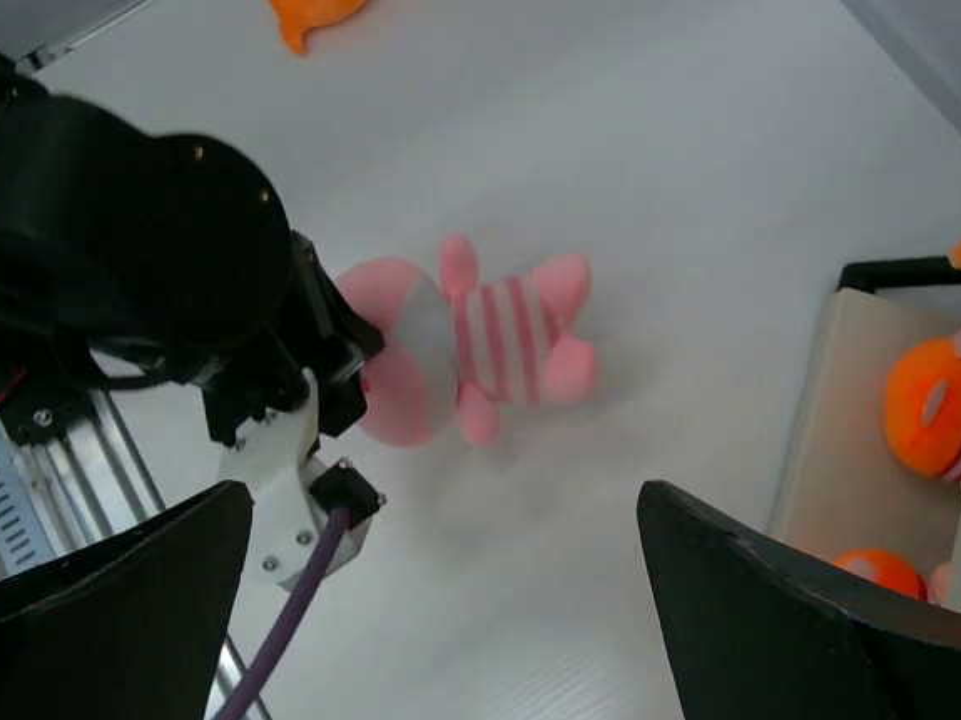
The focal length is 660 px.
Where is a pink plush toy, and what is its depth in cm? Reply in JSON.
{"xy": [472, 349], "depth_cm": 40.3}
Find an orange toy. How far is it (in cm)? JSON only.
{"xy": [933, 400], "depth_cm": 39.2}
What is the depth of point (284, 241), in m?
0.190
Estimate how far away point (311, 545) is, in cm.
23.9
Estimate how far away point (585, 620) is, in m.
0.475
